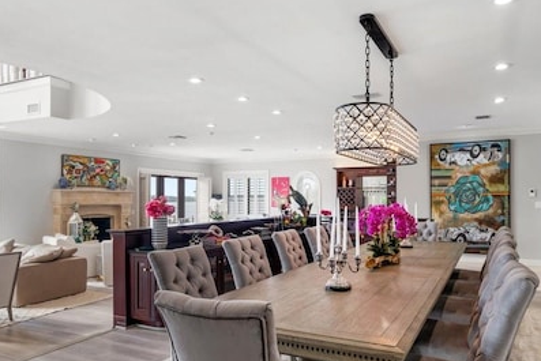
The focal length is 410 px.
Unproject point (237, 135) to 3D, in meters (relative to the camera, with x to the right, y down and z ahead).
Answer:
(-0.62, -0.87, 8.19)

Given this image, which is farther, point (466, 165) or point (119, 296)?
point (466, 165)

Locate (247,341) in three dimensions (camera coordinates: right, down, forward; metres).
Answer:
(-0.07, 0.52, 1.32)

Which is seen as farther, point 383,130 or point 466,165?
point 466,165

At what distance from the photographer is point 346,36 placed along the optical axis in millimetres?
3262

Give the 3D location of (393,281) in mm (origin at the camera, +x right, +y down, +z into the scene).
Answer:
(811, 666, 2667)

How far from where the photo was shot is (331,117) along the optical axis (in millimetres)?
6415

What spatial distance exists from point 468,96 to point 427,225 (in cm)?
184

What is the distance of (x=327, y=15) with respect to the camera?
9.55 ft

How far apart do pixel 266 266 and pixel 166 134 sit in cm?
535

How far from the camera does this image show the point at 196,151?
10986 mm

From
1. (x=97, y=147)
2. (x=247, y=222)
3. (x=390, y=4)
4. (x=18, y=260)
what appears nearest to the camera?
(x=390, y=4)

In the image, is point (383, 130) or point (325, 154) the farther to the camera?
point (325, 154)

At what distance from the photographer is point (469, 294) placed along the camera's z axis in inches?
136

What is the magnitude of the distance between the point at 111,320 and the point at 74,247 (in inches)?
96.1

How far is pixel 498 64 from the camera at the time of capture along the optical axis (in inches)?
154

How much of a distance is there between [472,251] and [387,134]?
5865mm

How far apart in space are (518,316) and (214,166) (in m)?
12.2

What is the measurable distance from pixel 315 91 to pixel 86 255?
4.58 meters

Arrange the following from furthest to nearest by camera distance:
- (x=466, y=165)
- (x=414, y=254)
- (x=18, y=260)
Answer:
1. (x=466, y=165)
2. (x=18, y=260)
3. (x=414, y=254)

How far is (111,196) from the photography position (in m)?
9.37

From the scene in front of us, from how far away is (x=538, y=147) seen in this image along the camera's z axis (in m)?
7.42

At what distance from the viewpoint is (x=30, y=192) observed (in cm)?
801
